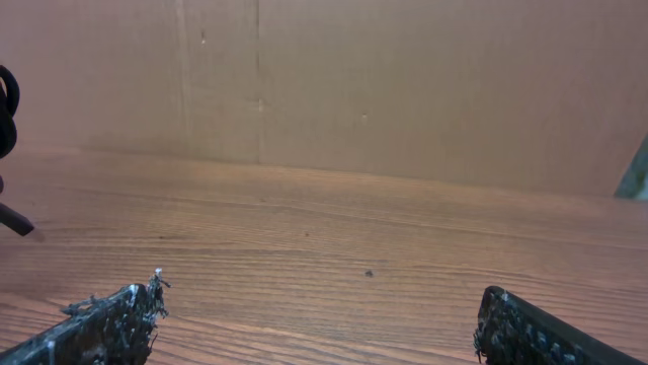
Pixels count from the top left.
What is the depth value of point (x=380, y=137)?
A. 106.3 centimetres
B. 188.5 centimetres
C. 334.3 centimetres
D. 60.0 centimetres

D.

What is the depth value of the brown cardboard wall seen at (x=406, y=82)?
A. 55.6 centimetres
B. 252.2 centimetres
C. 537.1 centimetres
D. 118.4 centimetres

A.

What is the depth value of point (x=588, y=238)?
A. 45.5 centimetres
B. 89.6 centimetres
C. 23.1 centimetres

A.

